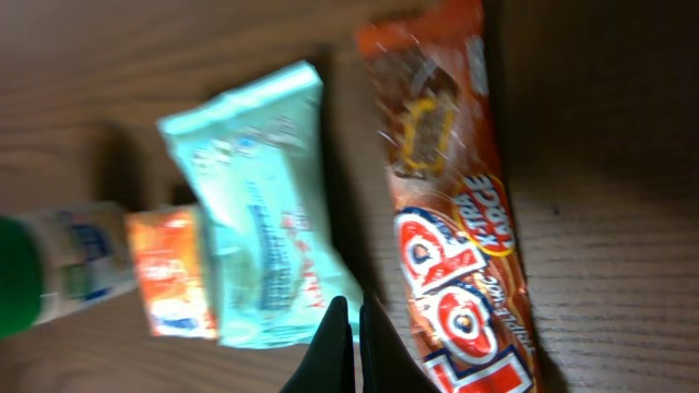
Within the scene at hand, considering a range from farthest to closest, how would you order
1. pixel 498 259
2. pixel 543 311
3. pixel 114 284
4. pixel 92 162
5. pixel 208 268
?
pixel 92 162, pixel 114 284, pixel 208 268, pixel 543 311, pixel 498 259

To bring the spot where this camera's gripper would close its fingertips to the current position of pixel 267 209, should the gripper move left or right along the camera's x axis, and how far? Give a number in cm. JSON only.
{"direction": "left", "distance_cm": 3.5}

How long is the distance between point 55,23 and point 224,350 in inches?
10.48

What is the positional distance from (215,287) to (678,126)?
7.80 inches

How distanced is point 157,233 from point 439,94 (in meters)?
0.160

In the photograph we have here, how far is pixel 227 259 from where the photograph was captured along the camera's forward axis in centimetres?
17.9

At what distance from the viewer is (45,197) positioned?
0.973 feet

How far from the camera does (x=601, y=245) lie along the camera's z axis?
0.403 feet

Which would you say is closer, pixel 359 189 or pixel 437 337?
pixel 437 337

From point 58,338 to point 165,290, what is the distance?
223 millimetres

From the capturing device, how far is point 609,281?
123mm

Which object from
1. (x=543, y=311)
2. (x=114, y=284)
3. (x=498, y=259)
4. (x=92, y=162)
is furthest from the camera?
(x=92, y=162)

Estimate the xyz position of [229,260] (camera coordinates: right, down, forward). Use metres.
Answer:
(-0.059, 0.033, 0.178)

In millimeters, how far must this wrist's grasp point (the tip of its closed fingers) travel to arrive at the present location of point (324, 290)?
54

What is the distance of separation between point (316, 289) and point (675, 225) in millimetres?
128

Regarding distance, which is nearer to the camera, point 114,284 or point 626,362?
point 626,362

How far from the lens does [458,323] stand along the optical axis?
11.6cm

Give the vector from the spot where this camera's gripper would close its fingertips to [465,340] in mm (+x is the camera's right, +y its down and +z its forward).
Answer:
(39, 13, 21)

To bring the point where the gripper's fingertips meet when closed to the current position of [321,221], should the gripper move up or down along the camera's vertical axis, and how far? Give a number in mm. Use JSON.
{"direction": "up", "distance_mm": 24}

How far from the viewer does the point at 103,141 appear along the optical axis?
25.0 cm

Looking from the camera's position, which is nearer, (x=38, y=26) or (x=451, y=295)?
(x=451, y=295)

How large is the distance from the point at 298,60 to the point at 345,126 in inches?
1.61

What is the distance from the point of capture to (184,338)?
23.7cm

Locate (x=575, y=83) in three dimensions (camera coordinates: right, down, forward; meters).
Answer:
(0.079, -0.039, 0.122)

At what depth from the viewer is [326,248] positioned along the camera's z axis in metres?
0.147

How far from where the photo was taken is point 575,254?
127mm

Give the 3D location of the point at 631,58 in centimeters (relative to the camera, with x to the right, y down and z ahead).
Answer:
(9.3, -4.5, 11.4)
